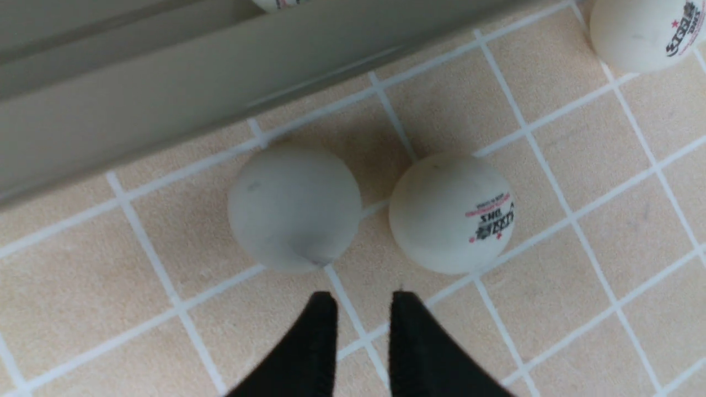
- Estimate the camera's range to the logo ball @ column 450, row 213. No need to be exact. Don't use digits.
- Fifteen centimetres.
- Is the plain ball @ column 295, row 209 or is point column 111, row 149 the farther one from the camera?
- The plain ball @ column 295, row 209.
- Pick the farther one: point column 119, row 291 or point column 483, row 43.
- Point column 483, row 43.
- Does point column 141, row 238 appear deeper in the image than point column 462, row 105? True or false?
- False.
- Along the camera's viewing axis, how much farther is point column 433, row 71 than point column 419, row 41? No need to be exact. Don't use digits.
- Ten centimetres.
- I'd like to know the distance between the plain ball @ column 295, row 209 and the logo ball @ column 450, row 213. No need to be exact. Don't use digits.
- Five centimetres.
